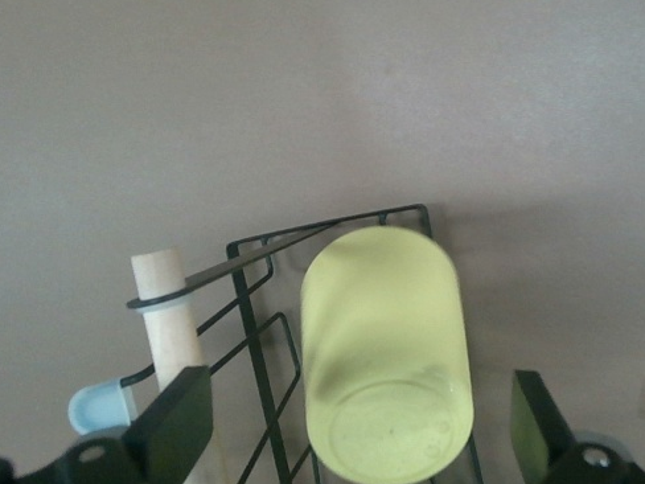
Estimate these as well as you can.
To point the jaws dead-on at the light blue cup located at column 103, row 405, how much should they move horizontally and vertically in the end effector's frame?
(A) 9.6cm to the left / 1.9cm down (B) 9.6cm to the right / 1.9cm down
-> (A)
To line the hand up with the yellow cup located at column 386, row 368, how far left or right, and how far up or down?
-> 0.6cm to the right / 0.3cm up
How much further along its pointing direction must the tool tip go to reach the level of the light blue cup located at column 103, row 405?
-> 1.9cm
